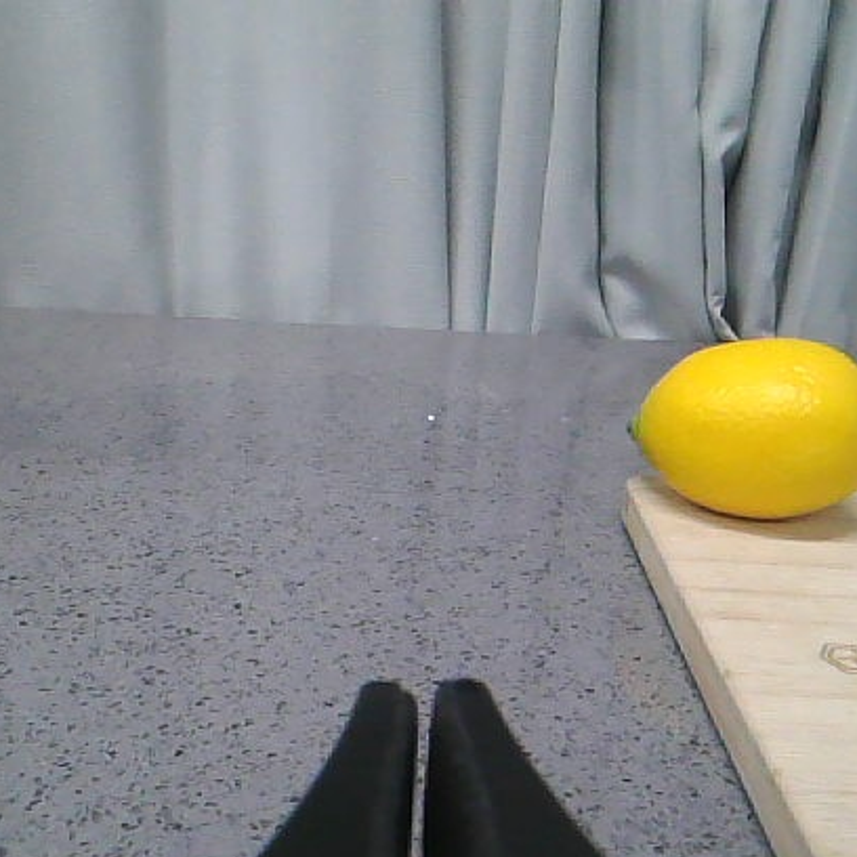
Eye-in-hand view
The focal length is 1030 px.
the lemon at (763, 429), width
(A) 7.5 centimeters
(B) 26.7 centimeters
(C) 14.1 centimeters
(A)
